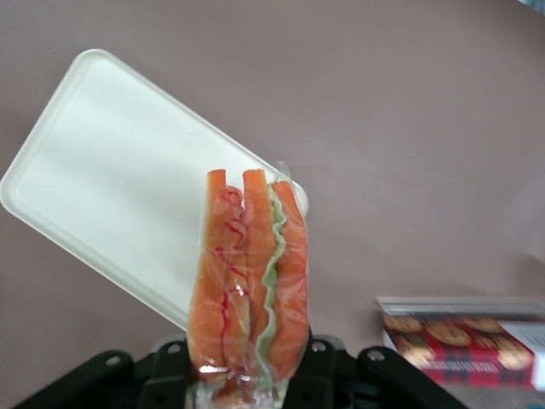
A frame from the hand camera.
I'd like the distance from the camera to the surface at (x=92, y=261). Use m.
0.476 m

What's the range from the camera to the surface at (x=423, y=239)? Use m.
0.469 m

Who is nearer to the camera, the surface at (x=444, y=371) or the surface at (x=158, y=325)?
the surface at (x=444, y=371)

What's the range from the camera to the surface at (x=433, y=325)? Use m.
0.421 m

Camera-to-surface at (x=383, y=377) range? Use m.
0.092 m

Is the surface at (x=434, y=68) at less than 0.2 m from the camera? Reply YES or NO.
NO

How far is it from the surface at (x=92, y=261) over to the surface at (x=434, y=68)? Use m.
0.559 m

